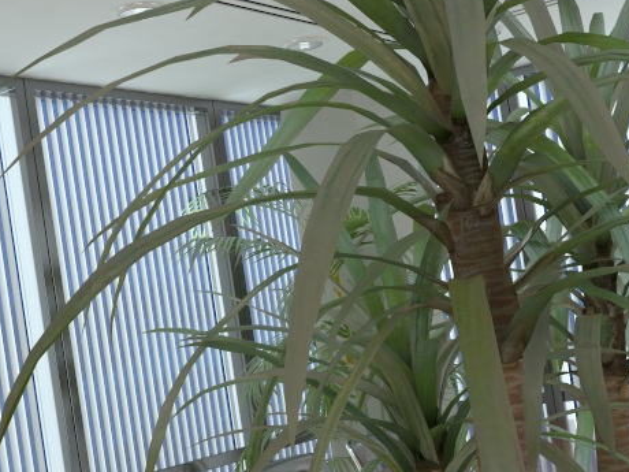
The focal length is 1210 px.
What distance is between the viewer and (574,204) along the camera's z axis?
1.14 metres

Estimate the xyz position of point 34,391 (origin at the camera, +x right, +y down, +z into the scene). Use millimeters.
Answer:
(-1505, 842, 6502)

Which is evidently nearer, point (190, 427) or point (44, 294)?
point (44, 294)

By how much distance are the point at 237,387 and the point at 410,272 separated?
1.35 meters

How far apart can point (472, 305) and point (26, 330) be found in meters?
5.98

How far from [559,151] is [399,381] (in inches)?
9.6

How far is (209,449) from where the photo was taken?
24.9 feet

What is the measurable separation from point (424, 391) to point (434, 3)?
1.19ft

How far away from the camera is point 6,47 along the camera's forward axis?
236 inches

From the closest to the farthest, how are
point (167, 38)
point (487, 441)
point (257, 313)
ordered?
point (487, 441)
point (167, 38)
point (257, 313)

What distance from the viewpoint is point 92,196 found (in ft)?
23.1

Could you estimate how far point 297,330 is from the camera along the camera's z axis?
698 mm

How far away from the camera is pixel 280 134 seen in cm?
120

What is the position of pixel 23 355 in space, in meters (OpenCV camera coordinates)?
(-1.54, 0.63, 6.42)

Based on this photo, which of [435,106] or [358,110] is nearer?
[435,106]

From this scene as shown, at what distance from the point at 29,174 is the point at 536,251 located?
18.6 ft

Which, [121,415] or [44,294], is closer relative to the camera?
[44,294]

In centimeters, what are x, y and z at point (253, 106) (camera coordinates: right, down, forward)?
(-5, -10, 95)

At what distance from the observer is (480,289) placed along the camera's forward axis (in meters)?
0.82

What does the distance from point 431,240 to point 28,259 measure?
229 inches

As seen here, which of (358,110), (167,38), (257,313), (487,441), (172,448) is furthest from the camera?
(257,313)

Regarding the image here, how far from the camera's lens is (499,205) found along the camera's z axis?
8.65 metres

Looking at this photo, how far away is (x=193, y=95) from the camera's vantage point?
774 cm
